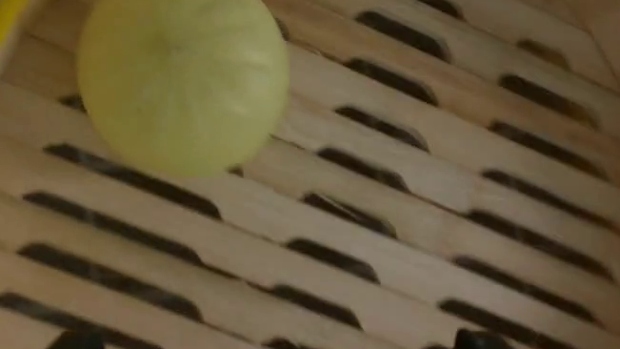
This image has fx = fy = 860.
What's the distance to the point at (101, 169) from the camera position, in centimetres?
23.5 cm

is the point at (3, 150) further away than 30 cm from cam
No

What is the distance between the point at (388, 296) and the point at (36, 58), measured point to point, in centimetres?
11.8 cm

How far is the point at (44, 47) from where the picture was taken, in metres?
0.226 m

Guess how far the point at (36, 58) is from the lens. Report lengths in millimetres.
225 mm

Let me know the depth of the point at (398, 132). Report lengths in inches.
10.3 in

